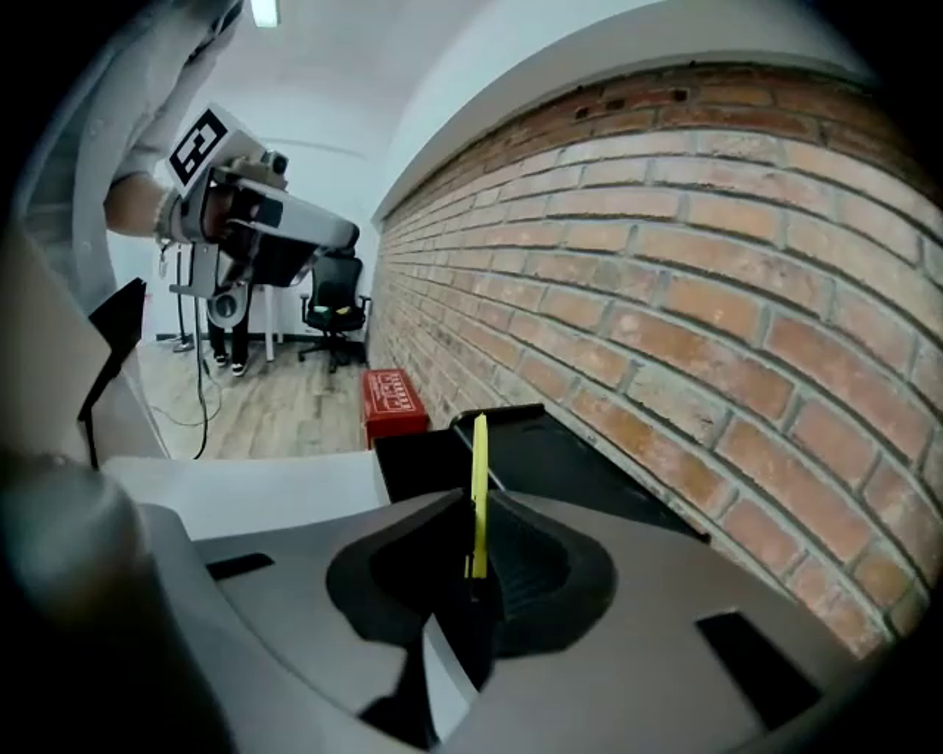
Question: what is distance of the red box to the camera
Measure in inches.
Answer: 28.7

